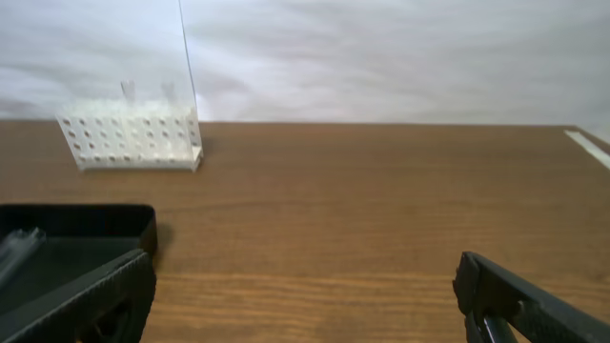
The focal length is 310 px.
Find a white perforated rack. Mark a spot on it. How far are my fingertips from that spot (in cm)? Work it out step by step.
Where the fingertips would meet: at (306, 266), depth ≈ 9.8 cm
White perforated rack: at (124, 133), depth ≈ 43.9 cm
Ahead = object depth − fingertip depth = 43.9 − 9.8 = 34.1 cm
Right of the fingertips ≈ -25.7 cm
Down from the fingertips ≈ -8.7 cm
Straight-line distance = √(ahead² + right² + down²) = √(34.1² + (-25.7)² + (-8.7)²) = 43.6 cm
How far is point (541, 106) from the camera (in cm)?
61.4
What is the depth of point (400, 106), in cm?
61.6
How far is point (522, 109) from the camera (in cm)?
61.8
